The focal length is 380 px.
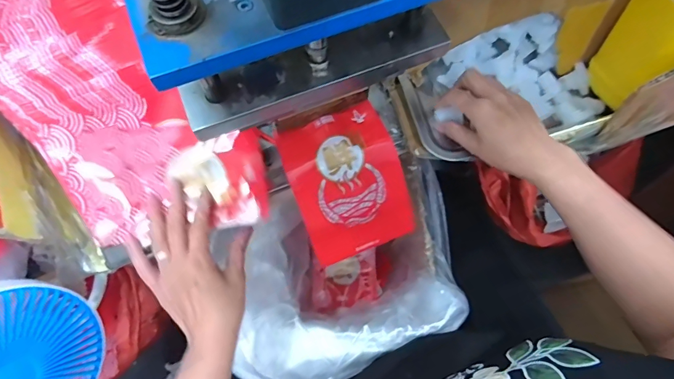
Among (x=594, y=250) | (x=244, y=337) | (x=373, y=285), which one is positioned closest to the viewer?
(x=594, y=250)

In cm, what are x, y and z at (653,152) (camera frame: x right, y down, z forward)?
(79.8, -9.4, 97.0)

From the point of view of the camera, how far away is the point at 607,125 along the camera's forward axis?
42.2cm

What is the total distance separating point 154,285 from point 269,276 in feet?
0.485

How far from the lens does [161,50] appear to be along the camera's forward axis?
0.228 m

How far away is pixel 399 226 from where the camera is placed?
0.436 m

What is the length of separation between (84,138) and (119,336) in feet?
1.150

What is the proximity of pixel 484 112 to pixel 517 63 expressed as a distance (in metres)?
0.139

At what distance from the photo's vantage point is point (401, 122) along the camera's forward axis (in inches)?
18.65

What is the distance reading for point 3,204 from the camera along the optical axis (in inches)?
13.98

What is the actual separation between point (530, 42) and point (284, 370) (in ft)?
1.643

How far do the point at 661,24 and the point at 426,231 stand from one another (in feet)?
1.102

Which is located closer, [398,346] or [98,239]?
[98,239]

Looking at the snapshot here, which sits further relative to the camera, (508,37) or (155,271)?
(508,37)

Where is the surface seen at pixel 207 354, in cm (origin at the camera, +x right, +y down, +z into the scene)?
(-11.6, 14.8, 34.5)

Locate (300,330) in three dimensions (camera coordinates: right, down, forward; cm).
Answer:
(-4.3, 16.9, 46.0)

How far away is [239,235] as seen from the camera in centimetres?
41.5

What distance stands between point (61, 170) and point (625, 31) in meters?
0.583

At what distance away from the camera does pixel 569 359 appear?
25.2cm

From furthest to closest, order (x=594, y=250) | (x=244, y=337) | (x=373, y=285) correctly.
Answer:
1. (x=373, y=285)
2. (x=244, y=337)
3. (x=594, y=250)

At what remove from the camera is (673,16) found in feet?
1.182

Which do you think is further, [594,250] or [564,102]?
[564,102]

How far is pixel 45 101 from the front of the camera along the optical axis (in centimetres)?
36.6
